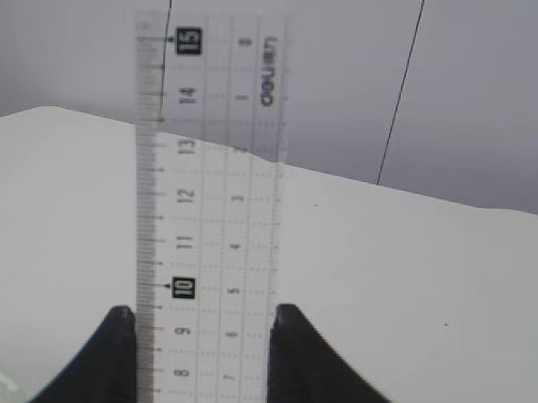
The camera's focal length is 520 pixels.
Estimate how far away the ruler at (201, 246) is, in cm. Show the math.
Physical size ≈ 2.9 cm
Edge pixels: (138, 246), (277, 246)
Size in the image = 277 - 138 = 139 px
Distance = focal length * physical size / size in the image = 520 * 2.9 / 139 = 10.8 cm
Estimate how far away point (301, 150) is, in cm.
90.3
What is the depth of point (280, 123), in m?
0.101
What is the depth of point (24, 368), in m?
0.380
